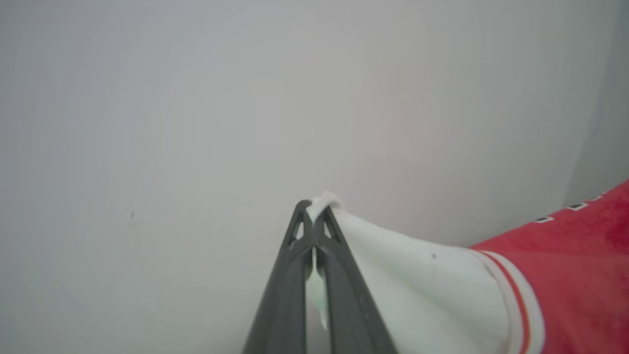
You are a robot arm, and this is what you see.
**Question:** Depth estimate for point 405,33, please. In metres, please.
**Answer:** 0.358

